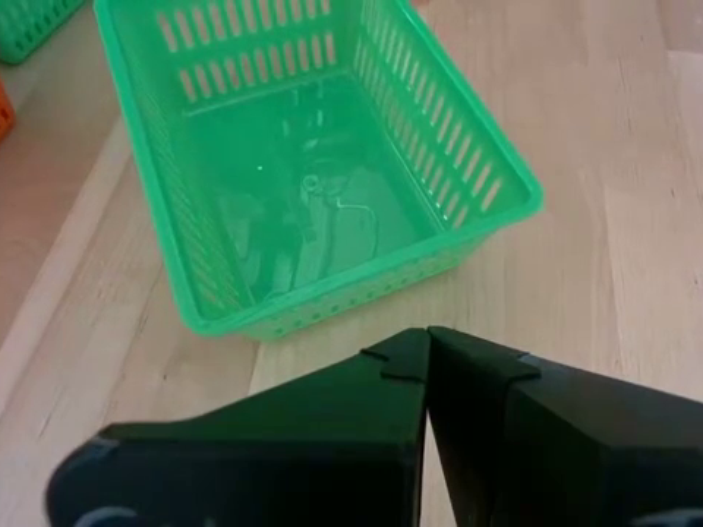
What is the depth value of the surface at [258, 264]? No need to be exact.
21 cm, roughly.
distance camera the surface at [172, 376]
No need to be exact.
Approximately 20 cm.
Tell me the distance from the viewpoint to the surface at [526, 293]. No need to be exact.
Approximately 21 cm.
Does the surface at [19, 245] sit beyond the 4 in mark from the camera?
yes
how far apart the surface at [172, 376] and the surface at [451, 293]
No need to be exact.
Straight line: 12 cm.
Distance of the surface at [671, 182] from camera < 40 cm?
yes
